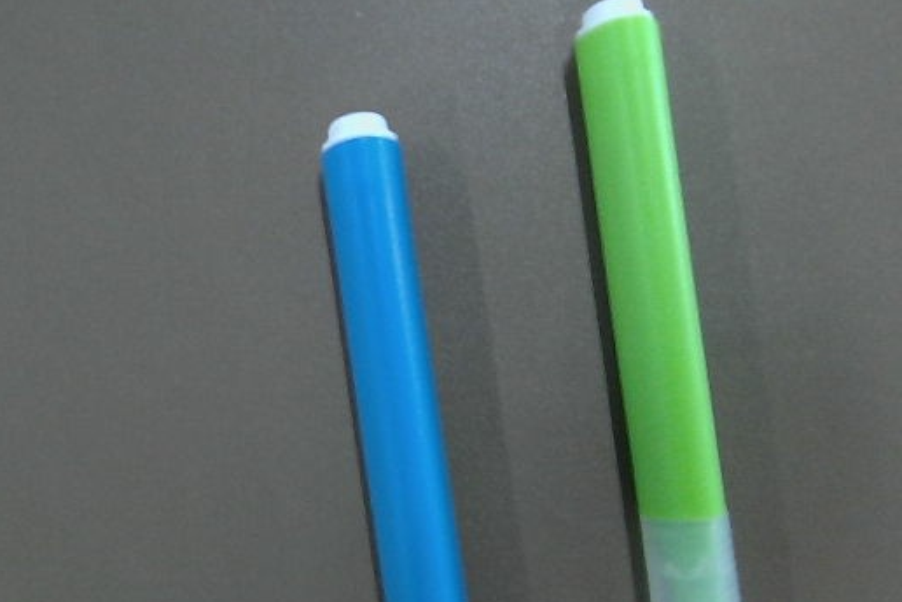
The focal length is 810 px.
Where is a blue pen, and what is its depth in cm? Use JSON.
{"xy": [364, 174], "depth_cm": 15.2}
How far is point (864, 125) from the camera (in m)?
0.159
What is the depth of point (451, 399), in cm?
16.1
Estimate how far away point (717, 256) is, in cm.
15.9
